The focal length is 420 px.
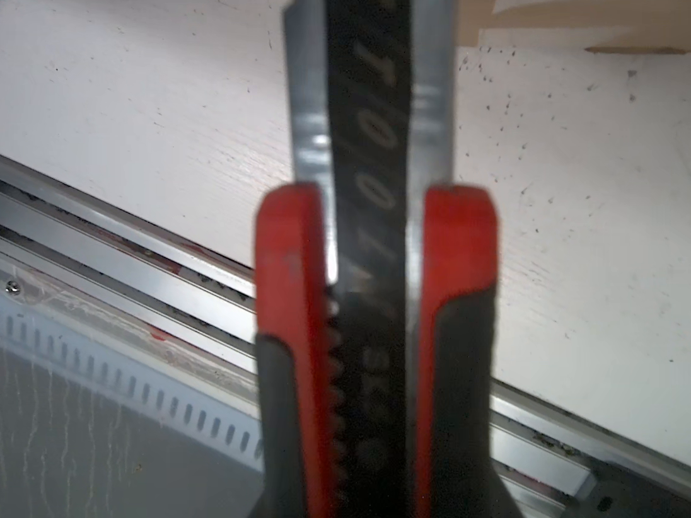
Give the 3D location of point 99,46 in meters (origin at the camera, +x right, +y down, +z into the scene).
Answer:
(-0.134, -0.110, 0.242)

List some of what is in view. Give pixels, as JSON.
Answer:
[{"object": "utility knife", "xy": [373, 256]}]

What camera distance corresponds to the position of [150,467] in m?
0.340

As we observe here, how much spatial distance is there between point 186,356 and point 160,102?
0.150 metres

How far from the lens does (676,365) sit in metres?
0.208

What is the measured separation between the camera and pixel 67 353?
32.5cm

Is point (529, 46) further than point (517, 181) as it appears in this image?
No

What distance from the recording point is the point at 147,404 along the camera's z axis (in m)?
0.321

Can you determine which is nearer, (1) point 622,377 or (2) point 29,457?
(1) point 622,377

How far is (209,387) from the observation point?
0.983 feet

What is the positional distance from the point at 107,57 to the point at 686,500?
393 millimetres

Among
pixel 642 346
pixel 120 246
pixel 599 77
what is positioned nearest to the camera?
pixel 599 77

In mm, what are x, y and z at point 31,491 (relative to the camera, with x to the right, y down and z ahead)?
(-257, 179, 390)

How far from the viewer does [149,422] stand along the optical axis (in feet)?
1.068

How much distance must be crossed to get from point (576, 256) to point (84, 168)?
287 millimetres

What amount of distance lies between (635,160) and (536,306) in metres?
0.083

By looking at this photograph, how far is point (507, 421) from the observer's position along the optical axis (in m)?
0.250

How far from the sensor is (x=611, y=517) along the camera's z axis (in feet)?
0.779
